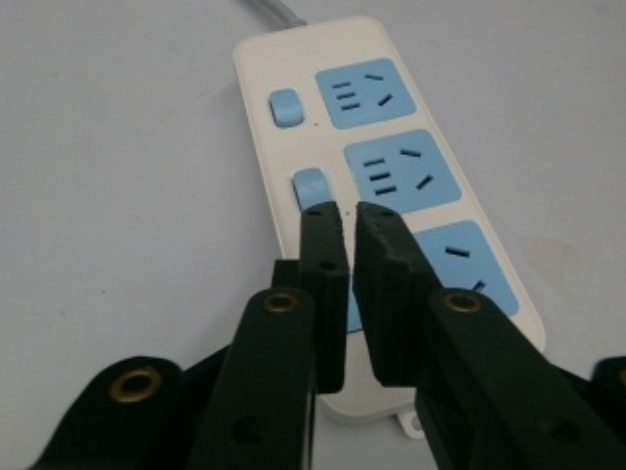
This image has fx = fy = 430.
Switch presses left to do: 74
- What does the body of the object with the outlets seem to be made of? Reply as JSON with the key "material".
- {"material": "plastic"}
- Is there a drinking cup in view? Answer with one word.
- No
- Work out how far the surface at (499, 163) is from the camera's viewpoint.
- about 18.8 centimetres
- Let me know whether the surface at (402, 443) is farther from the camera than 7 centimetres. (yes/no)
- yes
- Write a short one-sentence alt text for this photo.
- A black gripper reaches over a white power strip with blue sockets on a pale surface.
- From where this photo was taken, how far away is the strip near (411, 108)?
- about 16.7 centimetres
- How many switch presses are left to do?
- 74 switch presses
